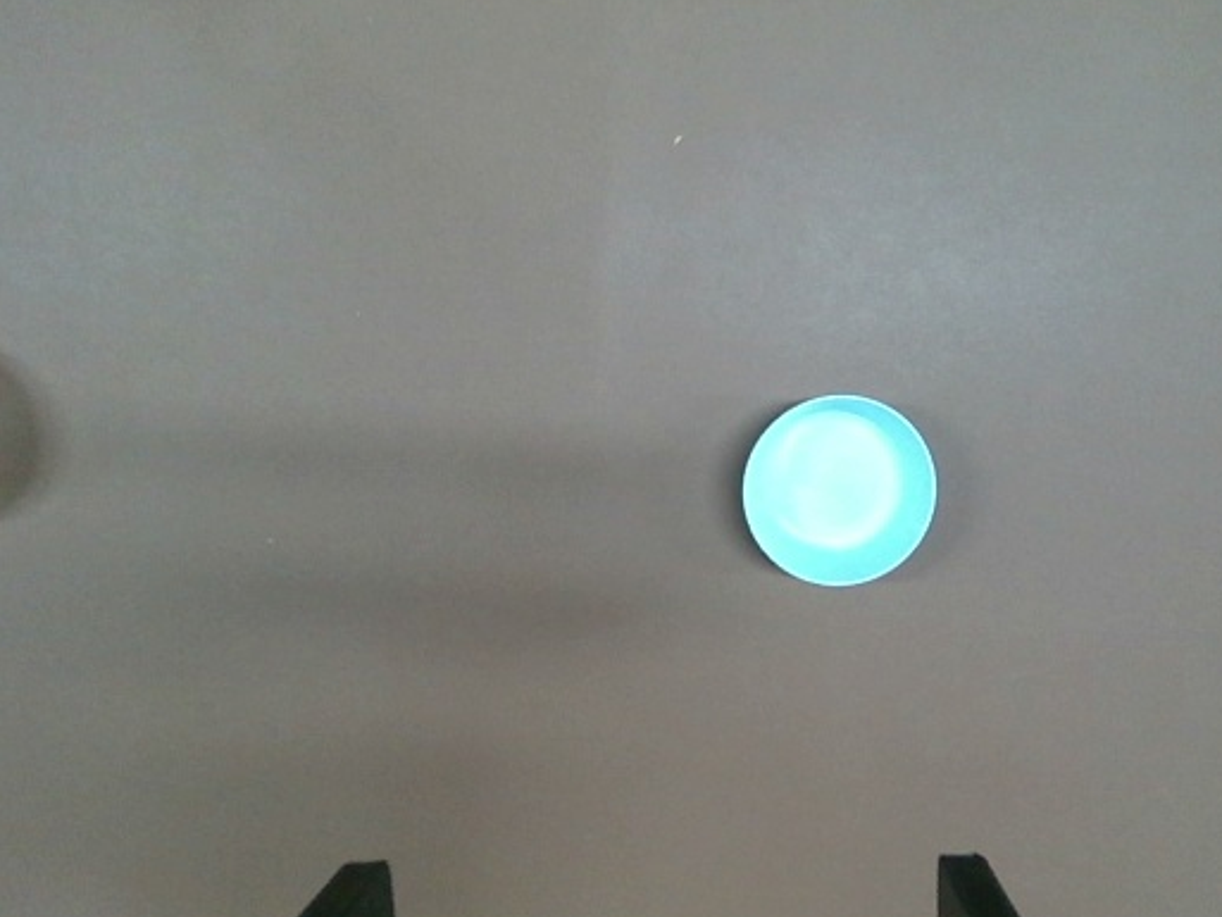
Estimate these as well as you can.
| object width the blue bowl at x=842, y=487 (m) | 0.121 |
